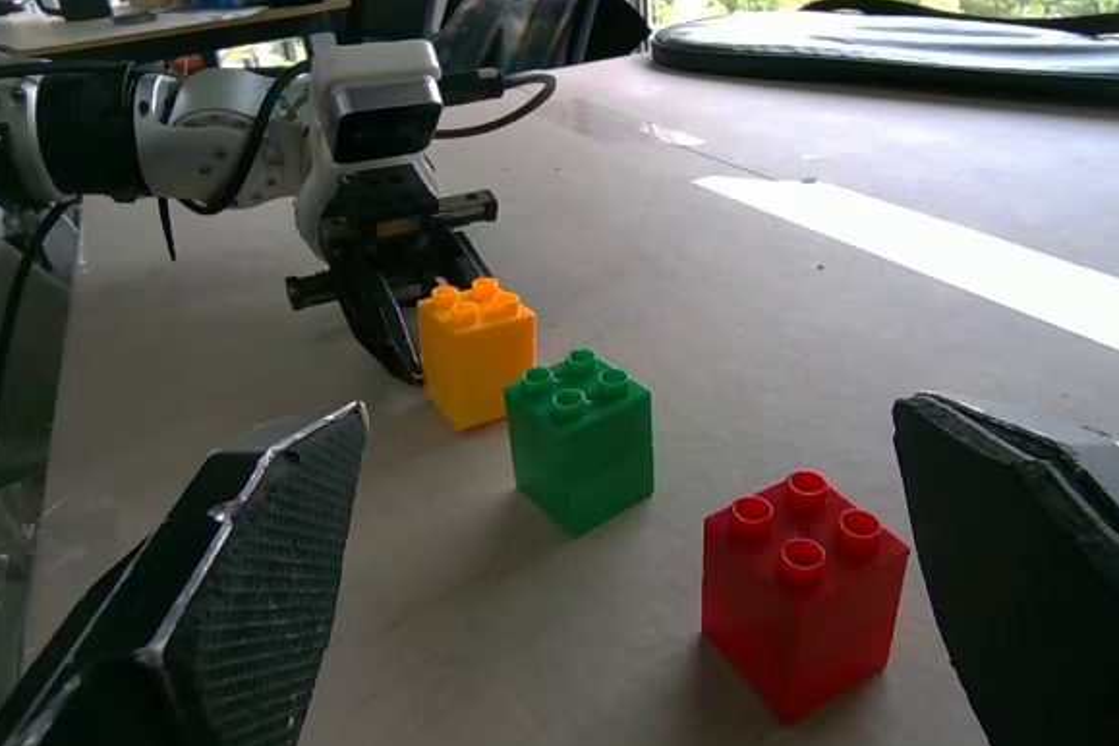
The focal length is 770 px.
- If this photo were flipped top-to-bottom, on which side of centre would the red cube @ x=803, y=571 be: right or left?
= right
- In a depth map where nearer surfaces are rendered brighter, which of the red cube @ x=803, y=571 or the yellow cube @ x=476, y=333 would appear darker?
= the yellow cube
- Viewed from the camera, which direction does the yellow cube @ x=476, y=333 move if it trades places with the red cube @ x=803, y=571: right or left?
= right
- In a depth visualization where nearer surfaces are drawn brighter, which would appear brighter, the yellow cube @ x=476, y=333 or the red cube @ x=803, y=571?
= the red cube
